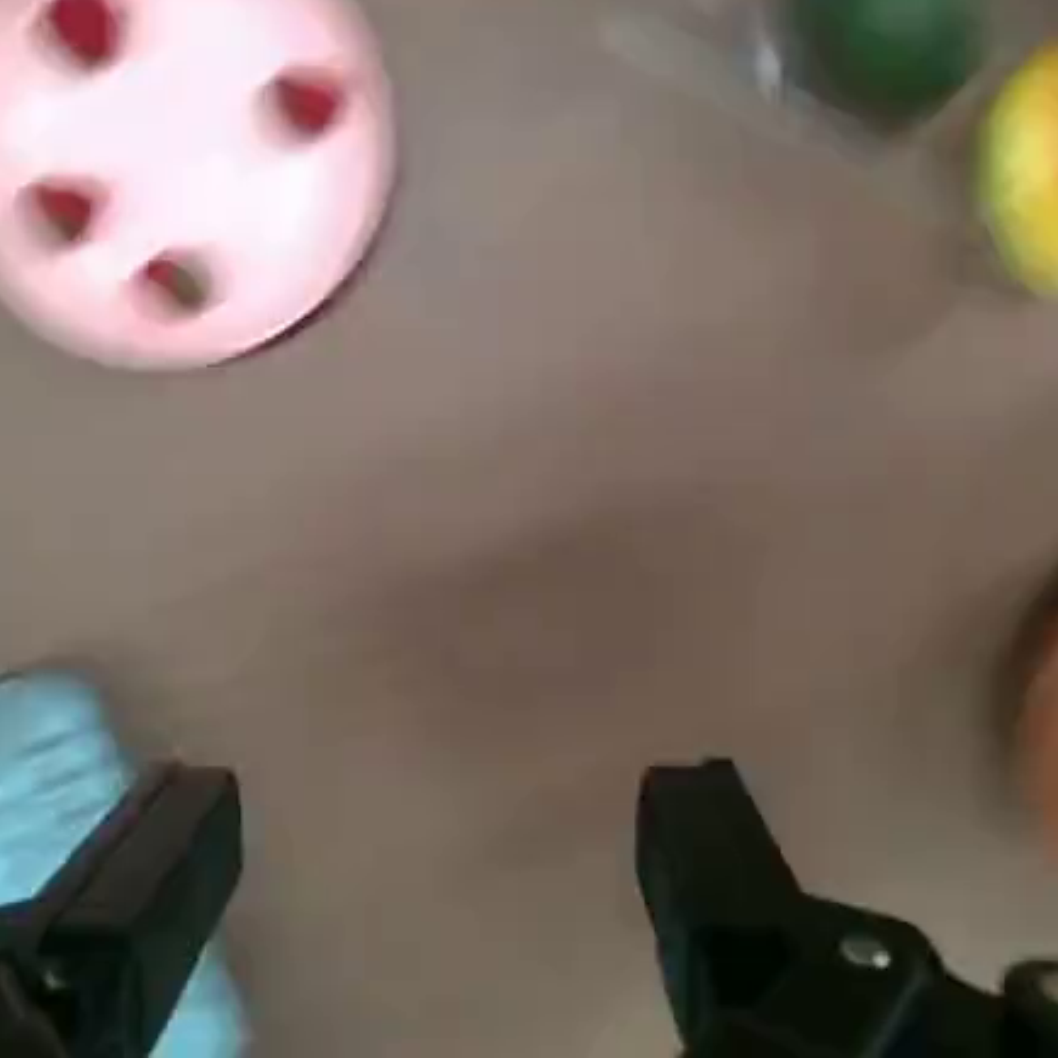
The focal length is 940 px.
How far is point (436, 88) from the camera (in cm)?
45.3
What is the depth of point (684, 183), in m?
0.470
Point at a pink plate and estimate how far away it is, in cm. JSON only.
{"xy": [166, 147], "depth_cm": 44.5}
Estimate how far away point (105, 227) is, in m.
0.450
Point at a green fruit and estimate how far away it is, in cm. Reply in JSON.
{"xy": [884, 1], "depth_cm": 38.2}
